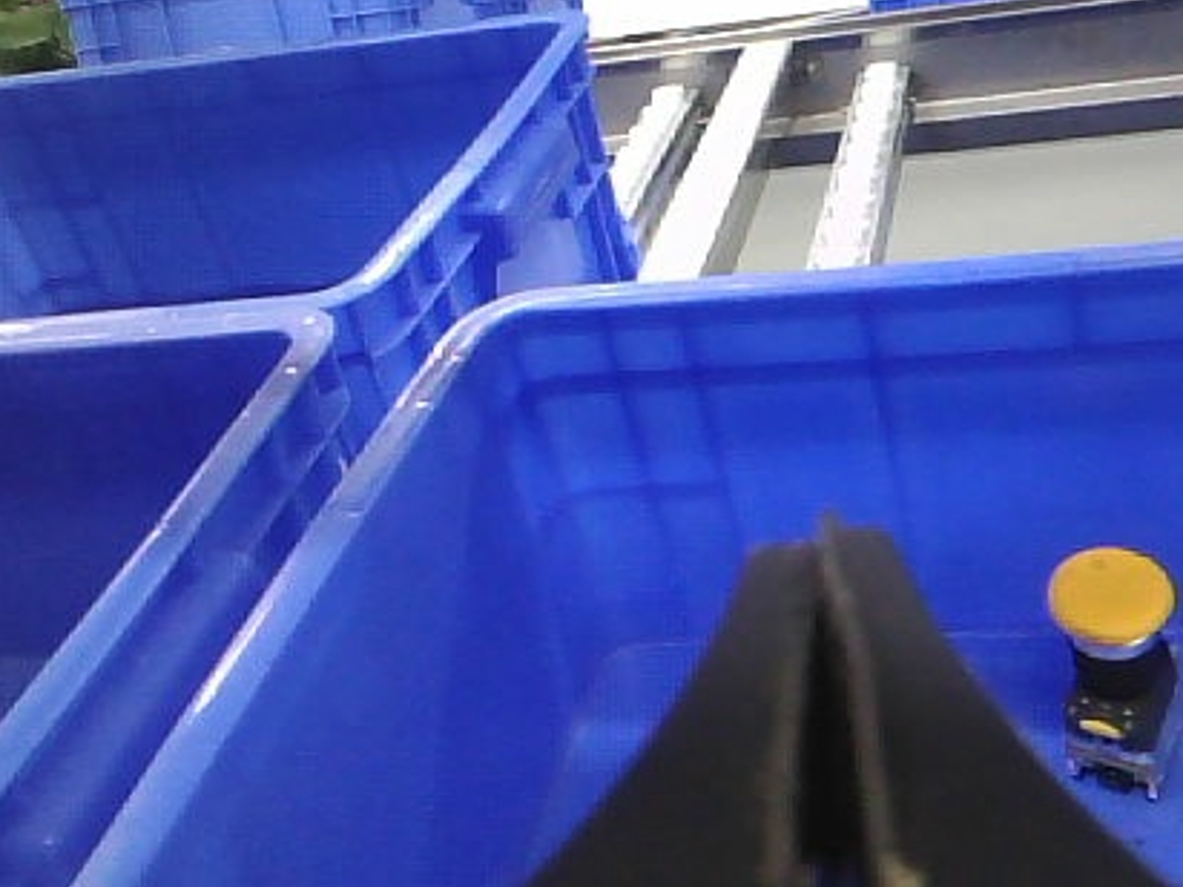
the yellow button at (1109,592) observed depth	44 cm.
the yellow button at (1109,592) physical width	4 cm.
